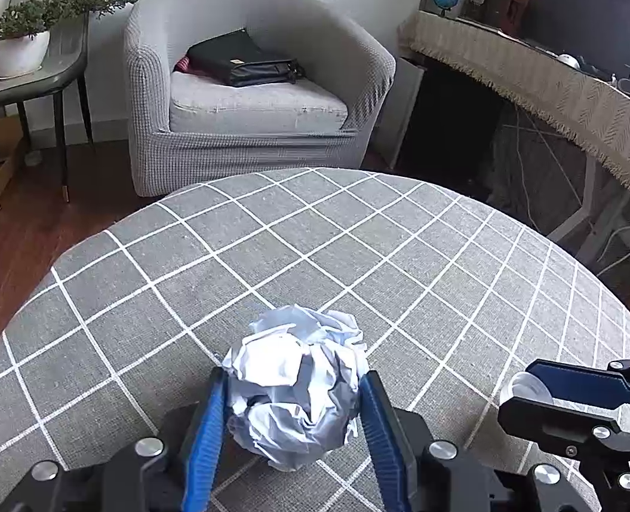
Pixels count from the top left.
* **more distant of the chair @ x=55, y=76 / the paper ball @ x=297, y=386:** The chair.
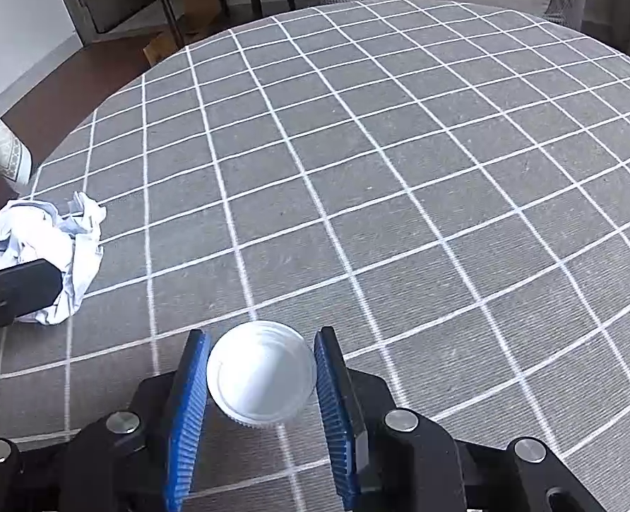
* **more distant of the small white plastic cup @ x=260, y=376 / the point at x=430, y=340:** The point at x=430, y=340.
